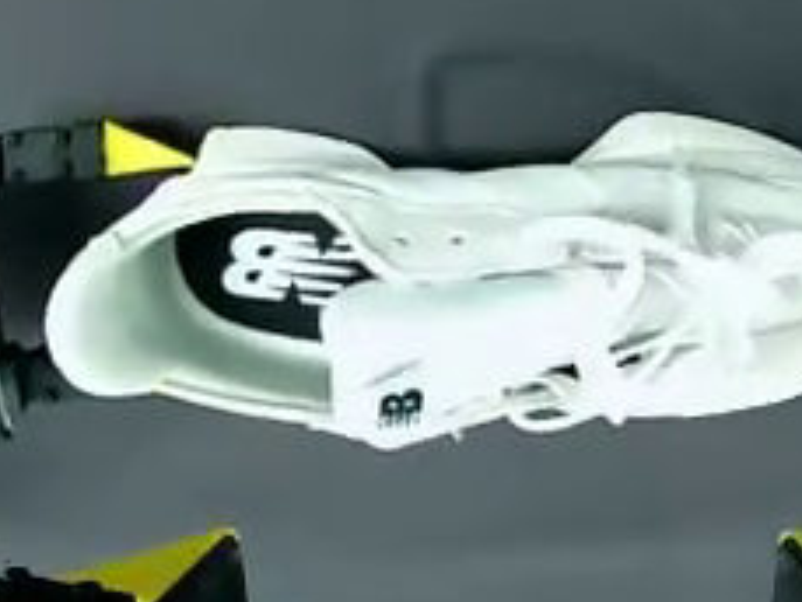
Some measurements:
**Question:** If the tongue were turned to face away from the black insole, which way would it face in the image, right or left?
A. left
B. right
**Answer:** B

**Question:** Which direction, left or right from the camera's perspective, does the black insole travel if someone pushes it directly toward the tongue?
A. left
B. right
**Answer:** B

**Question:** If the image centre were the origin and the x-axis pointed left, would the sneaker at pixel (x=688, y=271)'s x value be positive or negative?
A. positive
B. negative
**Answer:** B

